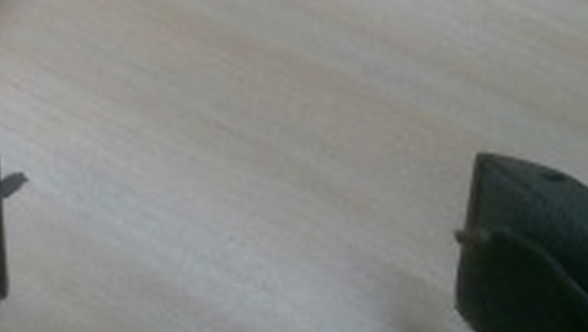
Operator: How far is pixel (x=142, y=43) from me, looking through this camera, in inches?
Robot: Estimated at 5.9 in.
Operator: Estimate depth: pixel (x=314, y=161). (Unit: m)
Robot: 0.141 m from the camera.
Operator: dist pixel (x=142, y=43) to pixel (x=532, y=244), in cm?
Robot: Roughly 9.5 cm in a straight line.
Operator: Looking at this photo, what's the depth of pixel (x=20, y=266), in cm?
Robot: Roughly 12.4 cm.
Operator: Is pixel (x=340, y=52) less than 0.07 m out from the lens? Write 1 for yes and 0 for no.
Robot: 0
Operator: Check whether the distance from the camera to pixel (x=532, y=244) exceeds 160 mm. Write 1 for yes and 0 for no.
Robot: 0
